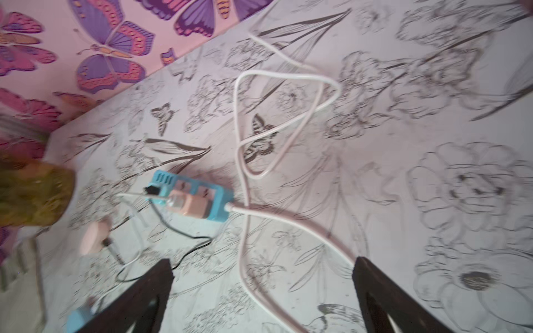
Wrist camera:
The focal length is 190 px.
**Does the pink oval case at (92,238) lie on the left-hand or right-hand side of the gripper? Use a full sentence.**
The pink oval case at (92,238) lies to the gripper's left.

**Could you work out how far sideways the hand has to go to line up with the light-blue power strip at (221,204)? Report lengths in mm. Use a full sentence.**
The left/right gap between the gripper fingers and the light-blue power strip at (221,204) measures 61 mm to the left.

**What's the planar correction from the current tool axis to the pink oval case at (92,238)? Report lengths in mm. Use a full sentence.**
It's 332 mm to the left and 197 mm down in the gripper's frame.

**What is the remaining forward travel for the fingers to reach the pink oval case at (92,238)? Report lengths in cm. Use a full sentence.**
The along-axis distance from the fingertips to the pink oval case at (92,238) works out to 20.0 cm.

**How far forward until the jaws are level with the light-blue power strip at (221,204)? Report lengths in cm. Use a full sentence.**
Looking down the gripper's axis, the fingertips are behind the light-blue power strip at (221,204) by 15.8 cm.

